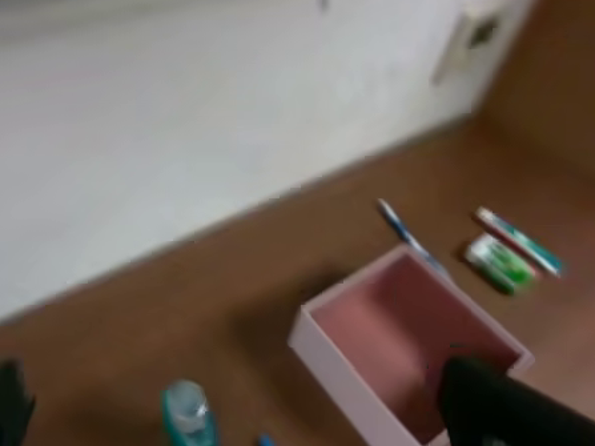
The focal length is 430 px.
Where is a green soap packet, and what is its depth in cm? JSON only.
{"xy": [501, 265], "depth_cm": 66.4}
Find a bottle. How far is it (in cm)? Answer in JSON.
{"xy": [188, 417], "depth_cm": 35.3}
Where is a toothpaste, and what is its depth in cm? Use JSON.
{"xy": [510, 233], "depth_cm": 72.4}
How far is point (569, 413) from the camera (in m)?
0.066
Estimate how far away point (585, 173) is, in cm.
87.2
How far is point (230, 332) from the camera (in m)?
0.589
